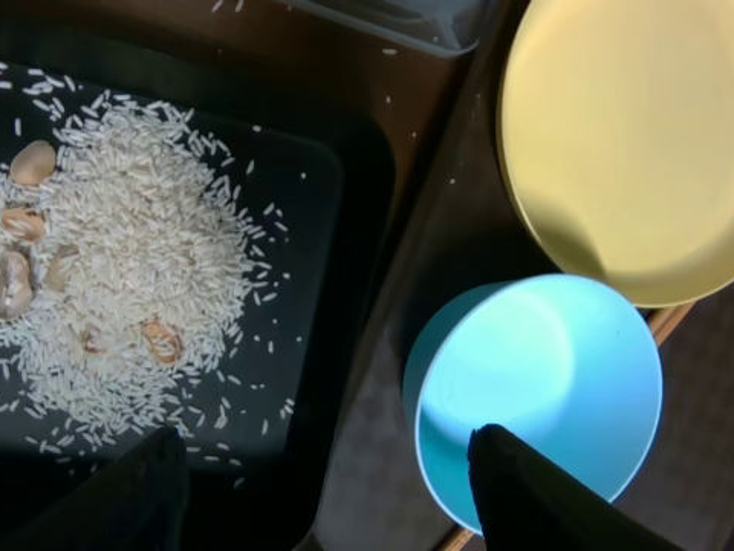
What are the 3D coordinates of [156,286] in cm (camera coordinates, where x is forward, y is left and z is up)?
(20.2, 8.8, -0.5)

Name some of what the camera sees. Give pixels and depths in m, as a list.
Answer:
- black tray (308, 276): 0.227 m
- light blue bowl (543, 381): 0.270 m

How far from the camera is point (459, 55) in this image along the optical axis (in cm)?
23.5

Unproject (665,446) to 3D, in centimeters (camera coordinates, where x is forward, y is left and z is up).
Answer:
(30.6, -17.6, -10.1)

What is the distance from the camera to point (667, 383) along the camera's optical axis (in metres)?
0.30

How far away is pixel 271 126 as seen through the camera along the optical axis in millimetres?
210

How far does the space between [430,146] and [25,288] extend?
0.19 metres

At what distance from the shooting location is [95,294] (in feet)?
0.64

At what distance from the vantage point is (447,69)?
0.23 m

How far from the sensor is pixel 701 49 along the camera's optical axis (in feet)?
0.88

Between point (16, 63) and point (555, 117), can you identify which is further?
point (555, 117)

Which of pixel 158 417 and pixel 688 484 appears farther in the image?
pixel 688 484

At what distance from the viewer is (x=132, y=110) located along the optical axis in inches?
7.67

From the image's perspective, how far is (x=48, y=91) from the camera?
7.26 inches

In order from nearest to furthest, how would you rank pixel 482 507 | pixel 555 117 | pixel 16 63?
pixel 482 507 < pixel 16 63 < pixel 555 117

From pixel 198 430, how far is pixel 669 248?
26.4 centimetres

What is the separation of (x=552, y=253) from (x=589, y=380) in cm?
6.8

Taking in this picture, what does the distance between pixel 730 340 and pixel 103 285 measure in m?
0.34
